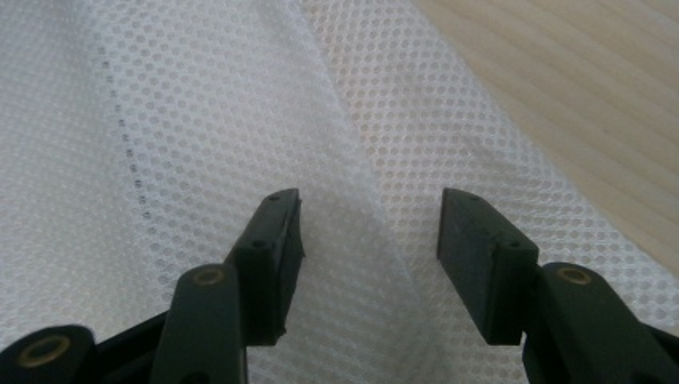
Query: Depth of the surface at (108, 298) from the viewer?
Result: ~11.0 centimeters
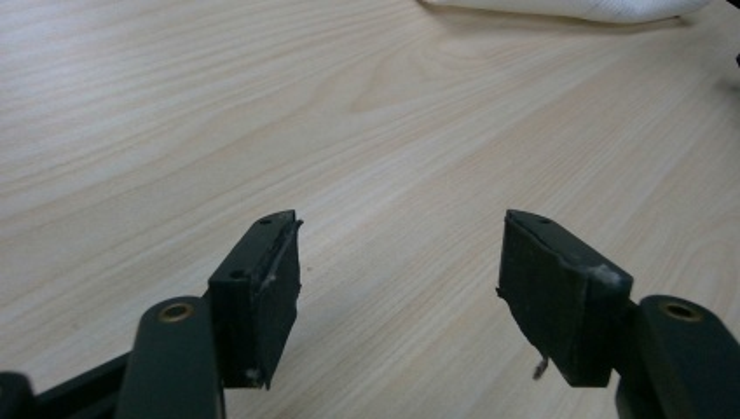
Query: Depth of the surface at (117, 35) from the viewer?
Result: ~18.2 centimeters
